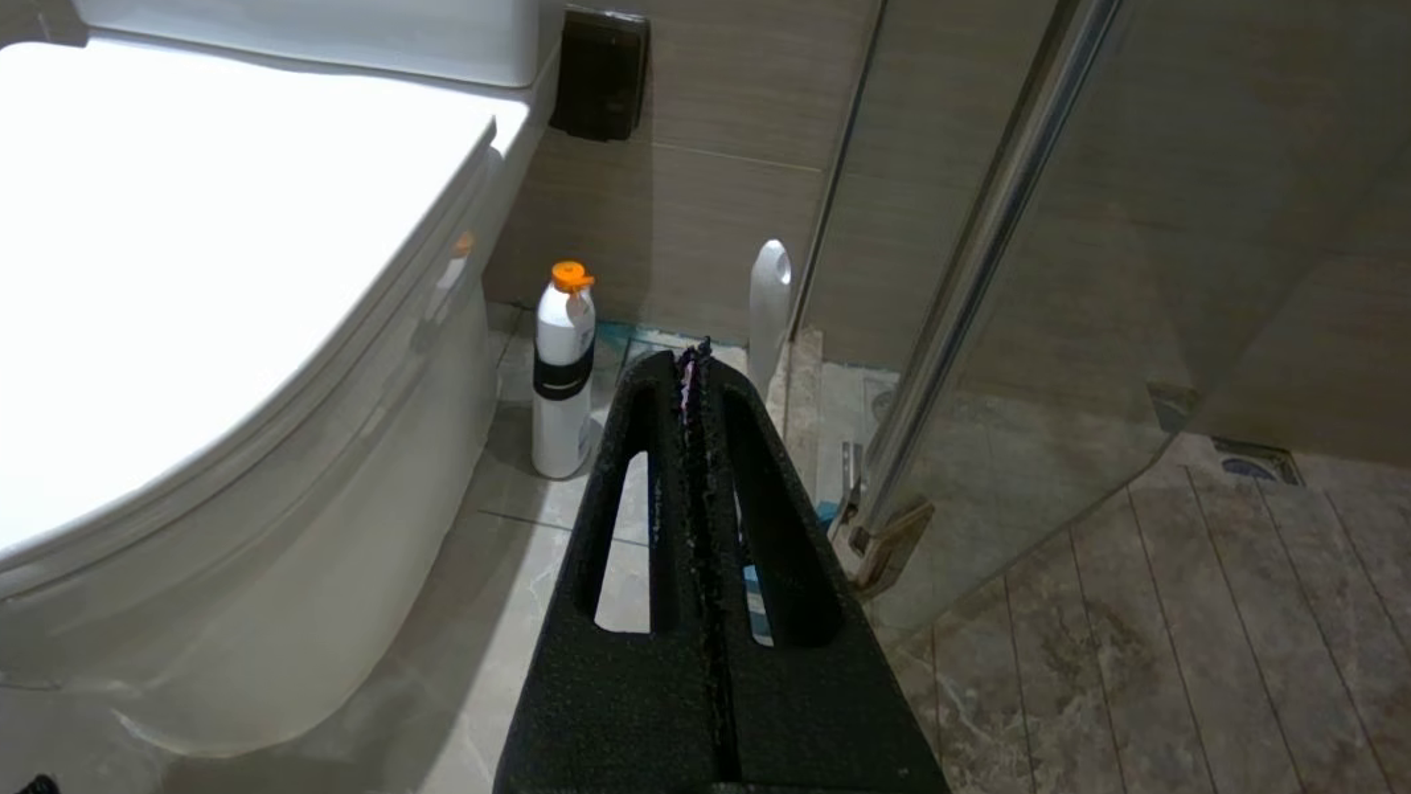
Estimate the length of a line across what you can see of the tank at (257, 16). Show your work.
Actual size ≈ 41.1 cm
Opposite edges: (81, 16), (561, 16)
Size in pixels = 561 − 81 = 480 px
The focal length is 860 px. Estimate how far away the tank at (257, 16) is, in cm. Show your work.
Depth = focal length × actual size / size in pixels = 860 × 41.1 / 480 = 73.6 cm
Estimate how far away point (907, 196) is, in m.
0.85
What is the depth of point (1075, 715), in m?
0.75
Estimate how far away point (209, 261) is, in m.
0.50
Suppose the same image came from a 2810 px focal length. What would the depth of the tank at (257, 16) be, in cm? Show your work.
Depth = focal length × actual size / size in pixels = 2810 × 41.1 / 480 = 240.6 cm
